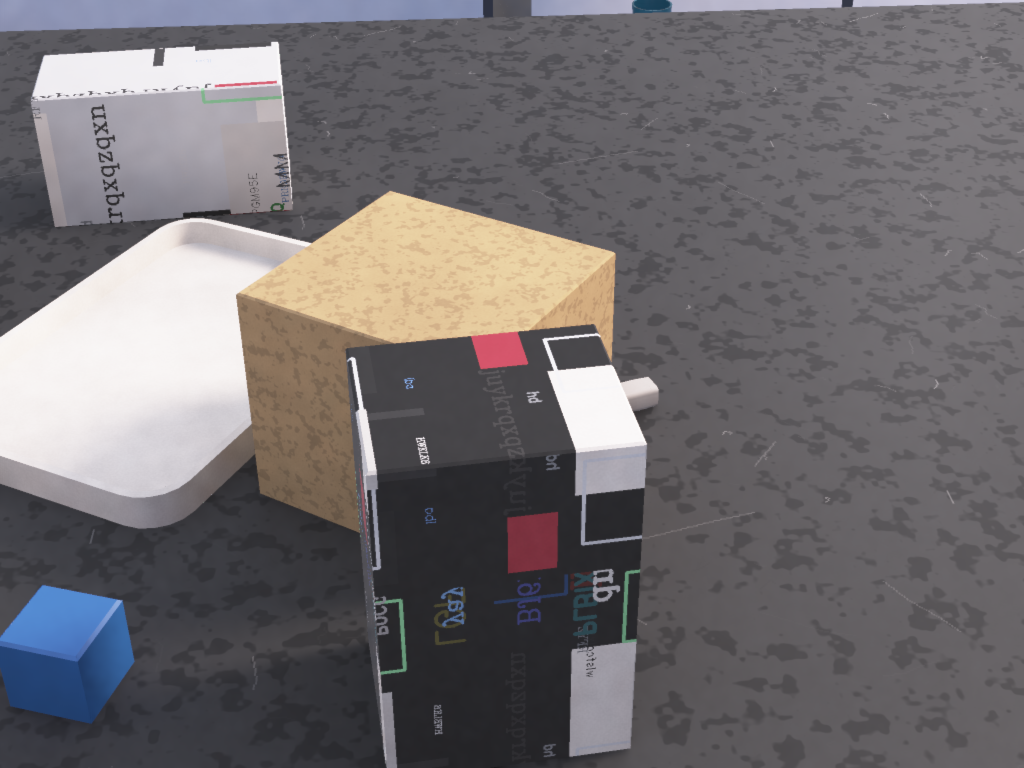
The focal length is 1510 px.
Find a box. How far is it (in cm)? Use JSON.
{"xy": [498, 545], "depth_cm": 42.2}
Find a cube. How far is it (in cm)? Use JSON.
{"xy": [65, 653], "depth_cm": 47.4}
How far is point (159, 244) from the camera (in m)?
0.74
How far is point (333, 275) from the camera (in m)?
0.55
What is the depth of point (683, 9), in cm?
315.4
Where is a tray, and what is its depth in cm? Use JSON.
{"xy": [137, 378], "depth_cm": 65.4}
